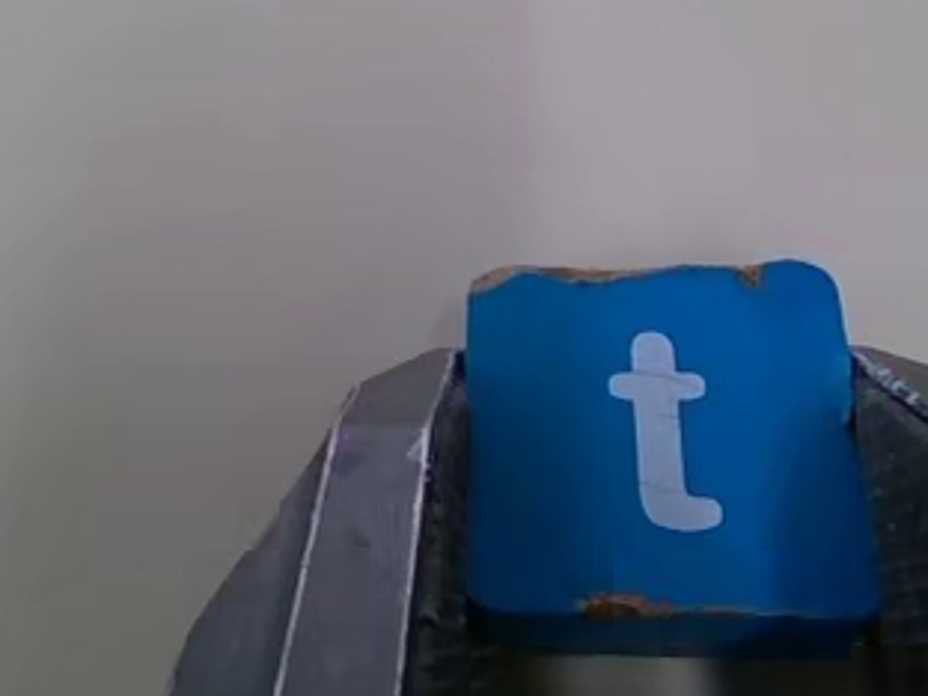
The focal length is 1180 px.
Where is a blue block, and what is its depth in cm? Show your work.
Pixel: (664, 474)
Edges: (666, 271), (675, 652)
Apparent span = √((675 - 666)² + (652 - 271)²) = 381 px
Real span ≈ 3.1 cm
Depth = focal length × real span / apparent span = 1180 × 3.1 / 381 = 9.6 cm
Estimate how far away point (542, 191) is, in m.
0.12
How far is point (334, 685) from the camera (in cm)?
6.3
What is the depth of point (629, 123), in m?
0.13
